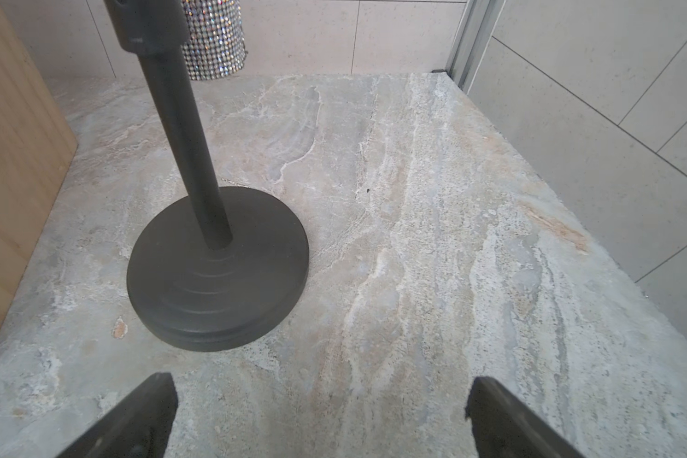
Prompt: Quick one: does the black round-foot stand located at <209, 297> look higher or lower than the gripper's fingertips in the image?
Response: Higher.

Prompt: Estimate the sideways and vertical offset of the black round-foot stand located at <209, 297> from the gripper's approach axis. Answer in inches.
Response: Left: 2.6 inches, down: 1.3 inches.

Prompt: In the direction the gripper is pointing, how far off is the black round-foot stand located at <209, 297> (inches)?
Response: 3.0 inches.

